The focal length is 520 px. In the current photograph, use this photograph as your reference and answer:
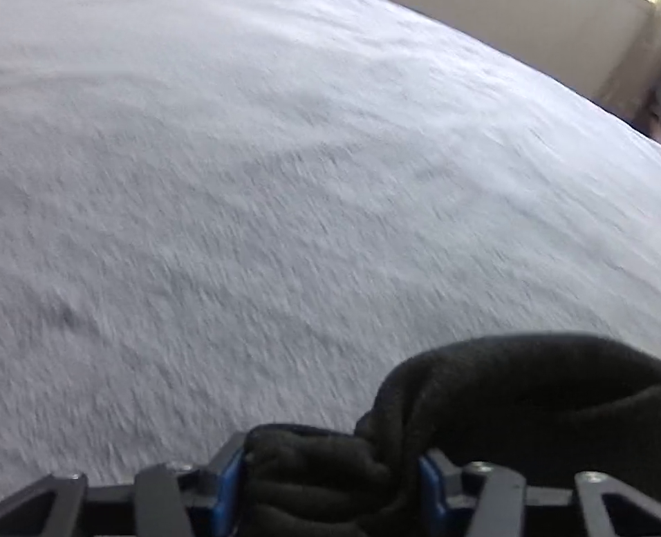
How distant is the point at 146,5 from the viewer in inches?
21.92

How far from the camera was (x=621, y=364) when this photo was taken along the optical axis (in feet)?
0.584

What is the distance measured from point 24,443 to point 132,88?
0.291 metres

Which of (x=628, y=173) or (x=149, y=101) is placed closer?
(x=149, y=101)

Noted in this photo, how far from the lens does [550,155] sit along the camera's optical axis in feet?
1.900

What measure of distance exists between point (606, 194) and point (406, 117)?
27.1 cm

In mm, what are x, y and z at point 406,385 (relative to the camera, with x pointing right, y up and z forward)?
(23, -35, 153)

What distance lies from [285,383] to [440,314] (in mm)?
99

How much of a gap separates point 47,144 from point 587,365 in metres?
0.293

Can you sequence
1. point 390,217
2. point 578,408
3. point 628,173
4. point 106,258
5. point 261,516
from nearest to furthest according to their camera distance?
1. point 261,516
2. point 578,408
3. point 106,258
4. point 390,217
5. point 628,173

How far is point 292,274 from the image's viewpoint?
9.46 inches

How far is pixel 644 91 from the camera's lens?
6.057ft

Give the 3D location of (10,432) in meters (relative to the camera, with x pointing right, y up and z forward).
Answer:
(-0.101, -0.049, 0.134)

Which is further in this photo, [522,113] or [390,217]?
[522,113]

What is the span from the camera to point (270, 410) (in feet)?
0.582

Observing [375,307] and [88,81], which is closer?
[375,307]

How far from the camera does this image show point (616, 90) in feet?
6.398

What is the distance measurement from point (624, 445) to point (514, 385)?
0.061m

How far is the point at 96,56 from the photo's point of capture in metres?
0.384

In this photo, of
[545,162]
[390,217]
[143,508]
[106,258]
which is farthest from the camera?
[545,162]

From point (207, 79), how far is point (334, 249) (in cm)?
22.6

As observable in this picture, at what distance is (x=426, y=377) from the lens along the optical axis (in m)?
0.154

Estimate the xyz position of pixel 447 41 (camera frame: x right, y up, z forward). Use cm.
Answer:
(25.3, 50.0, 103.3)
